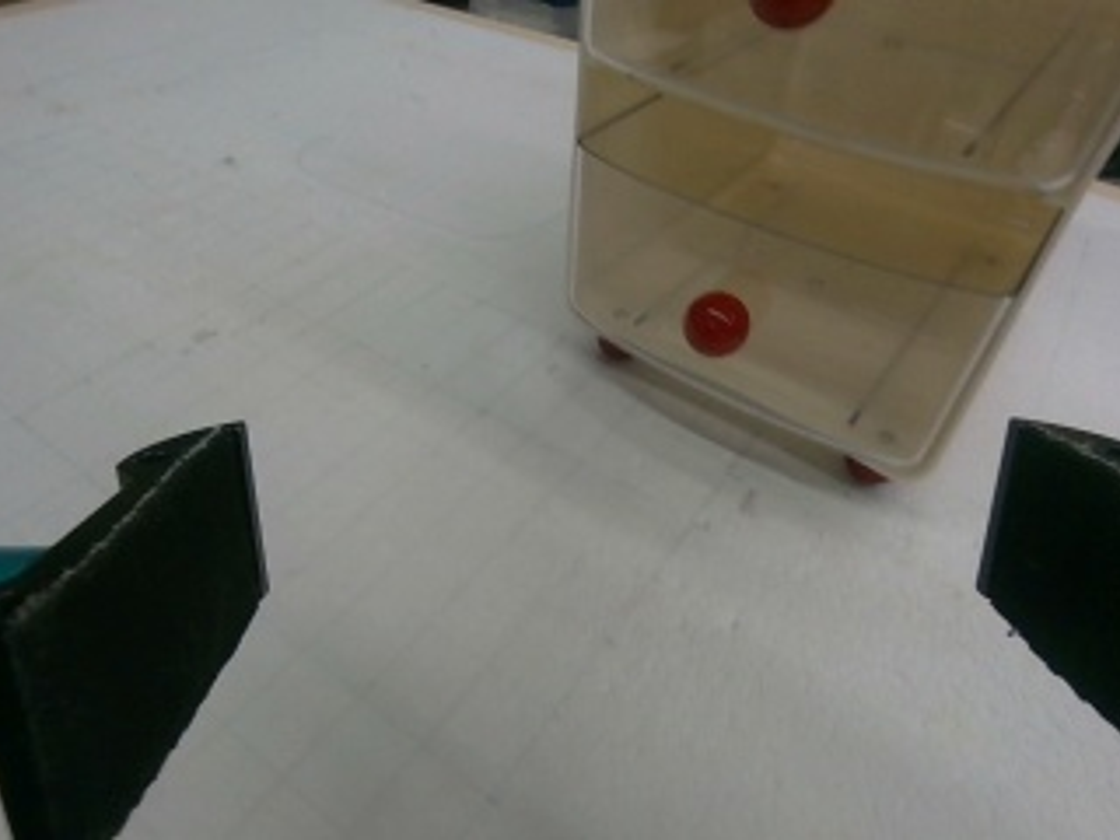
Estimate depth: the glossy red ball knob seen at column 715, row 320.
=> It's about 0.195 metres away.
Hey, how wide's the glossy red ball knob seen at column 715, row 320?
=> Close to 0.015 metres.
